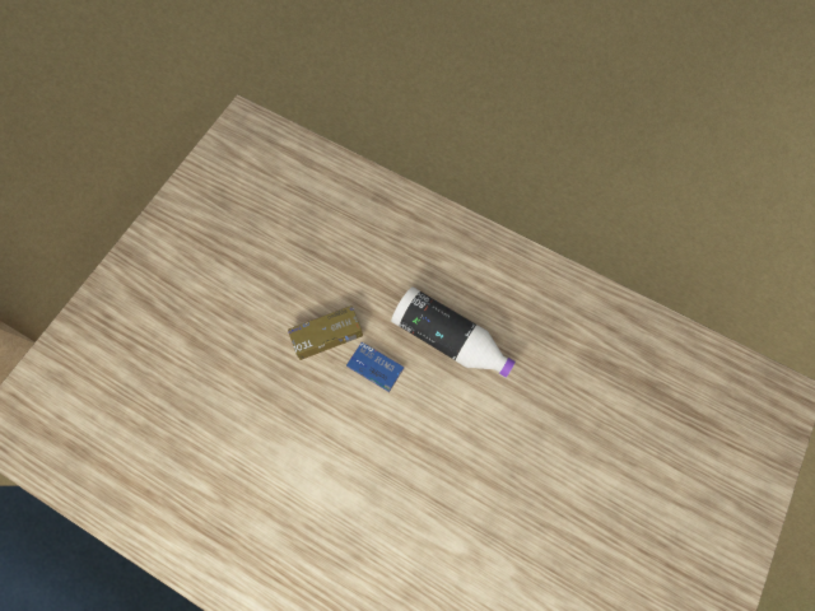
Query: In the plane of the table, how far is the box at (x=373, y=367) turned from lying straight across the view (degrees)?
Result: 31°
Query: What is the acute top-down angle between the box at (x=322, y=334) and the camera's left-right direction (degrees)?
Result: 22°
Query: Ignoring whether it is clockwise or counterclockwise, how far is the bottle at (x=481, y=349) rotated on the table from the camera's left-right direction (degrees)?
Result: 32°
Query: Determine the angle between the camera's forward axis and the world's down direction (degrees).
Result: 19°
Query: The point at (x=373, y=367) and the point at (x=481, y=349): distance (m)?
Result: 0.178 m
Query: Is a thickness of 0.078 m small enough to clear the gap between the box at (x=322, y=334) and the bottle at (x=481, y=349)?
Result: no
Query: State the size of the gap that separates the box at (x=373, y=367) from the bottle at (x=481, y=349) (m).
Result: 0.052 m
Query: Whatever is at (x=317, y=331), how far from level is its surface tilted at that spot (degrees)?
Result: 0°
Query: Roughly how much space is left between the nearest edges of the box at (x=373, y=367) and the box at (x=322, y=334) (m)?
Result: 0.011 m
